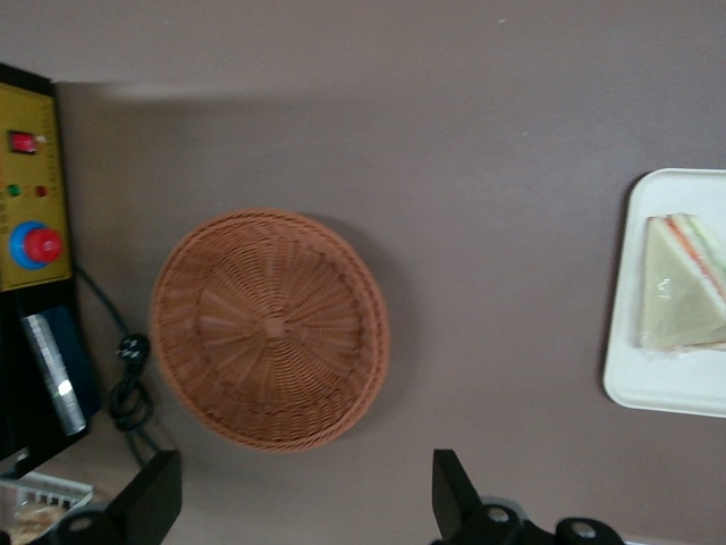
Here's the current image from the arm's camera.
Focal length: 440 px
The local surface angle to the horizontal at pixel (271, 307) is 1 deg.
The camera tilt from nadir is 13 deg.
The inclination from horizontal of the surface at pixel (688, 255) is 2 deg.
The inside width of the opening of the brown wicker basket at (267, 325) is 0.269 m.
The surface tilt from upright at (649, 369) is 90 deg.
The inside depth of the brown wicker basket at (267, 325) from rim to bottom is 0.041 m.
